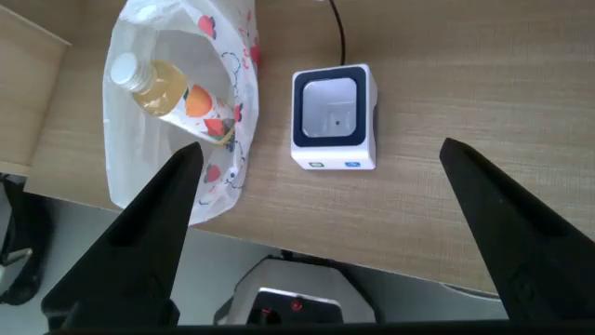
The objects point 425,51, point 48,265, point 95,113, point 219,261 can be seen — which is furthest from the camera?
point 48,265

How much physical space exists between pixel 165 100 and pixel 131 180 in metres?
0.13

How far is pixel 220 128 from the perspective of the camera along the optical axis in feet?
1.41

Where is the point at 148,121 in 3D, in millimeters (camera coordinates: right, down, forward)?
(-229, -67, 463)

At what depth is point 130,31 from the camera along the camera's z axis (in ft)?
1.48

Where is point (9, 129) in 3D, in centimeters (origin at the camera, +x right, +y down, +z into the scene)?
(-58.1, -7.0, 60.6)

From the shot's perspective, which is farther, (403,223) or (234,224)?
(234,224)

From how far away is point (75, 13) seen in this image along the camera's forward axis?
662 millimetres

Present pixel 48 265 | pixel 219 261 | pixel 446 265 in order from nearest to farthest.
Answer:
pixel 446 265 → pixel 219 261 → pixel 48 265

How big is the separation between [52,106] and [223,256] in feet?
2.58

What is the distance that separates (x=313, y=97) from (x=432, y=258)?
224mm

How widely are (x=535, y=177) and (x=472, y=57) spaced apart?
15.6 centimetres

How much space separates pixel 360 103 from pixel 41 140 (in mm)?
676

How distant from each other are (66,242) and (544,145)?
6.277 ft

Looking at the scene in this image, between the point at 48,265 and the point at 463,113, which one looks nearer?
the point at 463,113

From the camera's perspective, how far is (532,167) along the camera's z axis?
0.32m

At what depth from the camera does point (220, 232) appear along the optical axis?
431 millimetres

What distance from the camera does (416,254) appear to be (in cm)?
33.7

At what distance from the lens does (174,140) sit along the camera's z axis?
491 millimetres

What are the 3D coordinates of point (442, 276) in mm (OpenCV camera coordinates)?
(155, 120, 324)

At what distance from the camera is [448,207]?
0.34 metres

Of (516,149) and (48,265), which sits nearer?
(516,149)

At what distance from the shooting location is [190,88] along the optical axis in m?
0.36
